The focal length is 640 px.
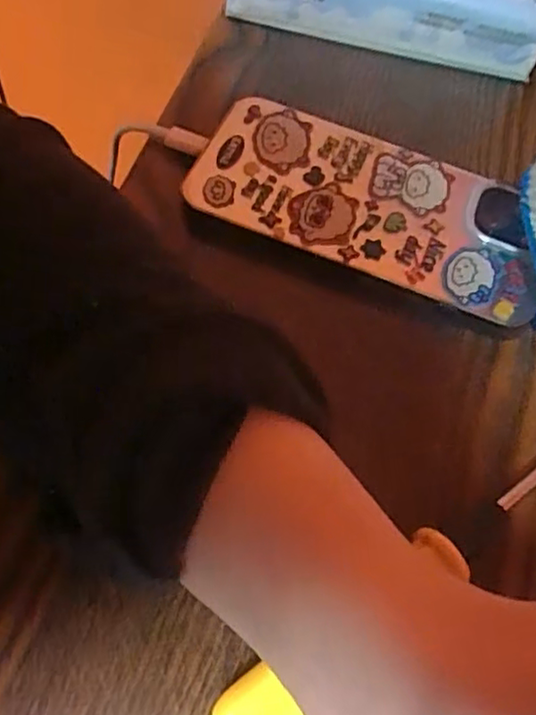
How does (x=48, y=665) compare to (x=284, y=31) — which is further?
(x=284, y=31)

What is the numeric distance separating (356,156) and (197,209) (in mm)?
70

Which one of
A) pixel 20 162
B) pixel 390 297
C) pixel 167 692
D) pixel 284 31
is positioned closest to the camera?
pixel 167 692

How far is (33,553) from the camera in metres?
0.184

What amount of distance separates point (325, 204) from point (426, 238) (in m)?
0.041

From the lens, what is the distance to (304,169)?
0.259 meters

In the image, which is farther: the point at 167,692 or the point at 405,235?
the point at 405,235

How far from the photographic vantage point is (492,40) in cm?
29.0

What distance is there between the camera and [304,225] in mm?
246

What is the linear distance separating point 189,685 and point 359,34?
278 millimetres

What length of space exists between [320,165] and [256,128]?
1.20 inches

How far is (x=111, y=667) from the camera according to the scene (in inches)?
6.99

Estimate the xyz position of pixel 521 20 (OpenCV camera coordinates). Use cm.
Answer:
(11.0, -14.7, 28.0)

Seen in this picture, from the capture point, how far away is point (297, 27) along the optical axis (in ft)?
0.978

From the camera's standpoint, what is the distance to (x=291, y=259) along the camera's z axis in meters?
0.243

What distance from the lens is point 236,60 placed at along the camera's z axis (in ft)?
0.985

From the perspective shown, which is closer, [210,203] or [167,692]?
[167,692]

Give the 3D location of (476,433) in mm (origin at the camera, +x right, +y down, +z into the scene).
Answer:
(73, 27, 221)

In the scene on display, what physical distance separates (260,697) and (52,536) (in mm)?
74

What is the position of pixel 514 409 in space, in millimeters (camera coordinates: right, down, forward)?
(89, 19, 228)

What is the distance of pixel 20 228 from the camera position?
0.802 feet

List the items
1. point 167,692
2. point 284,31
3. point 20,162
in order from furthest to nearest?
point 284,31 → point 20,162 → point 167,692

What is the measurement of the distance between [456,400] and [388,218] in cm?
7.7
